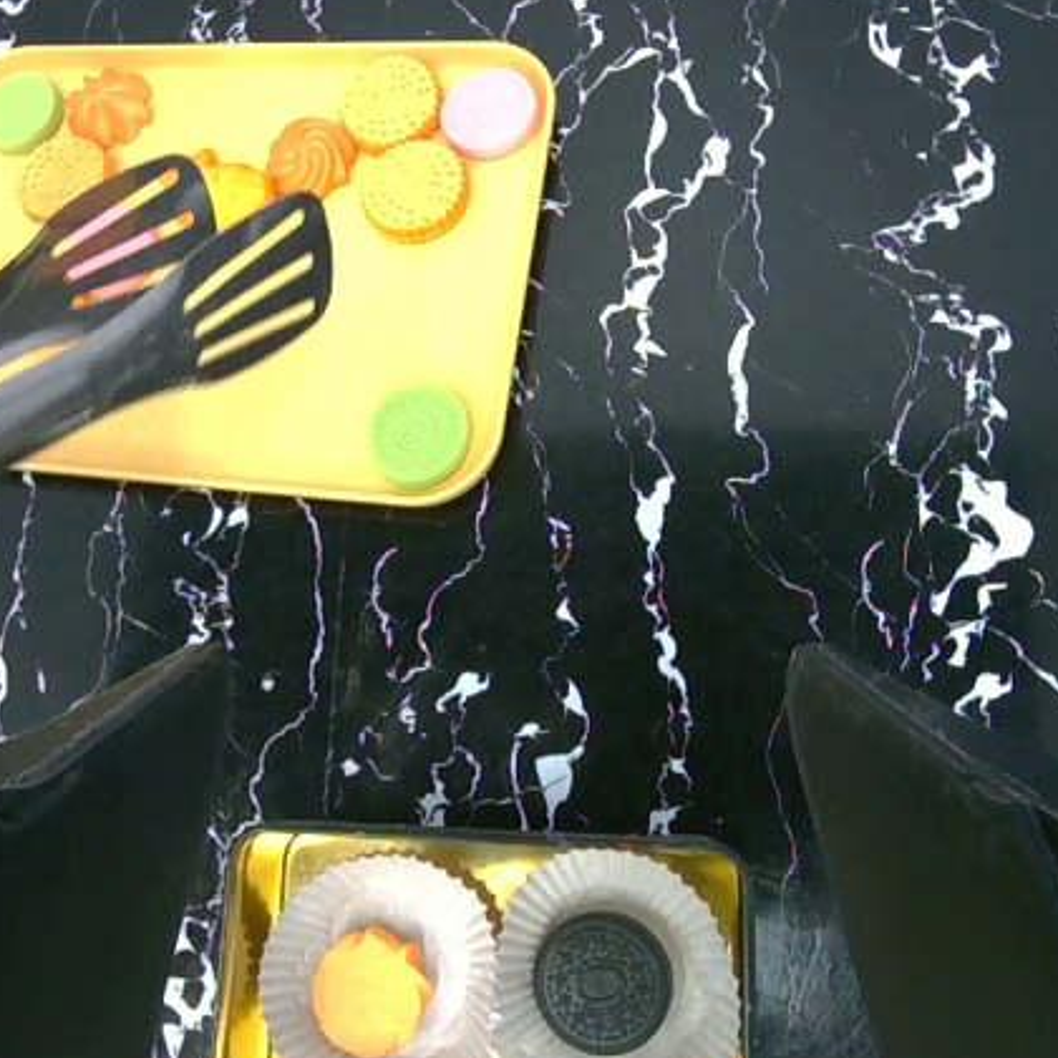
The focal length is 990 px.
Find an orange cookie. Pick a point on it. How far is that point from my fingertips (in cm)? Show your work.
Where the fingertips would meet: pixel (504, 671), depth ≈ 14.9 cm
Orange cookie: pixel (366, 988), depth ≈ 34.0 cm
Forward = object depth - fingertip depth = 34.0 - 14.9 = 19.1 cm
Right of the fingertips ≈ -5.0 cm
Down from the fingertips ≈ 13.5 cm
Total distance = √(forward² + right² + down²) = √(19.1² + (-5.0)² + 13.5²) = 23.9 cm
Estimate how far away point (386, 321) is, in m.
0.430
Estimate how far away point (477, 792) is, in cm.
37.3
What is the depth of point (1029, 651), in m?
0.352
